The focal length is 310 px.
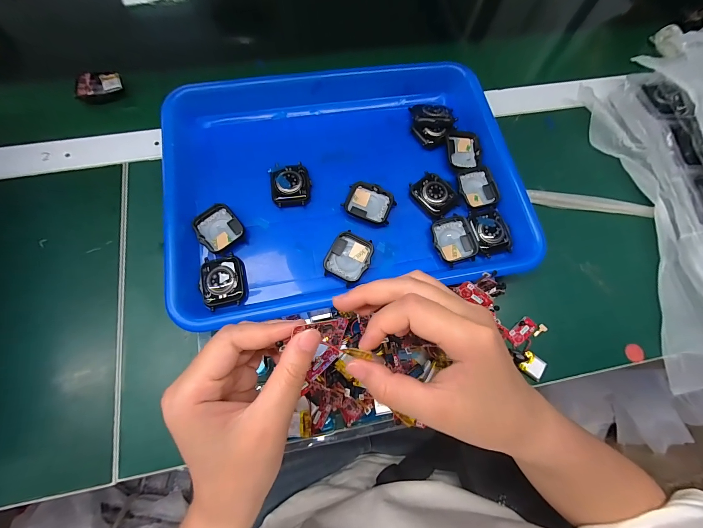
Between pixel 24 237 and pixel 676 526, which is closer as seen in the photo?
pixel 676 526

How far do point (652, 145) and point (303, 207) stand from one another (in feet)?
1.253

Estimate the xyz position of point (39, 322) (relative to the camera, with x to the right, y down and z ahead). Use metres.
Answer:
(-0.334, 0.063, 0.327)

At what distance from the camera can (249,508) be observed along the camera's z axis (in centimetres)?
16.0

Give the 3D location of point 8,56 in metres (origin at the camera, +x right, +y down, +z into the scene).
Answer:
(-1.190, -0.720, 1.058)

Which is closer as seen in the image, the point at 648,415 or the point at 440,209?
the point at 440,209

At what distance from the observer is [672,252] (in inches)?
12.30

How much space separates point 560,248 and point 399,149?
19.9 cm

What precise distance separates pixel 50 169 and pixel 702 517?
636mm

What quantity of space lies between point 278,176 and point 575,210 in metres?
0.312

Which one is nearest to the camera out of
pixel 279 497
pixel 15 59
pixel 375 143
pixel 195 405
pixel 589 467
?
pixel 195 405

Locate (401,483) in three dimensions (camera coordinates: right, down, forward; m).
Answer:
(0.051, 0.226, 0.313)

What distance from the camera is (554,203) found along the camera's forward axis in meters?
0.328

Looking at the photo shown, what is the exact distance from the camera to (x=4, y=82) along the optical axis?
3.585ft

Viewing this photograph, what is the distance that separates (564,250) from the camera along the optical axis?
1.047 ft

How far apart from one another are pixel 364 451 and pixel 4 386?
0.380 m

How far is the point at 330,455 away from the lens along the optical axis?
39.3 cm

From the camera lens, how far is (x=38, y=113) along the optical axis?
48.50 inches

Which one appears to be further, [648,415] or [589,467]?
[648,415]

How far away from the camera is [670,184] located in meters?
0.313

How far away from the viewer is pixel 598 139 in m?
0.351

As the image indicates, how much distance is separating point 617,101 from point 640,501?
0.408 metres

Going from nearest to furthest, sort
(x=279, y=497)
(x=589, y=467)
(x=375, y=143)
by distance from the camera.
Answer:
(x=589, y=467), (x=375, y=143), (x=279, y=497)
